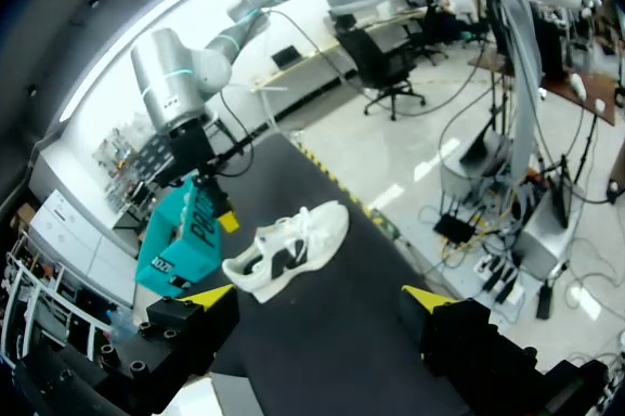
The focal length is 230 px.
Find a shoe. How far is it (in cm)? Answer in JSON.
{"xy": [296, 245], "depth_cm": 44.3}
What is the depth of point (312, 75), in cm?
317.5
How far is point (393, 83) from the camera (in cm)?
182.2
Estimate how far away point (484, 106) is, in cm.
159.9
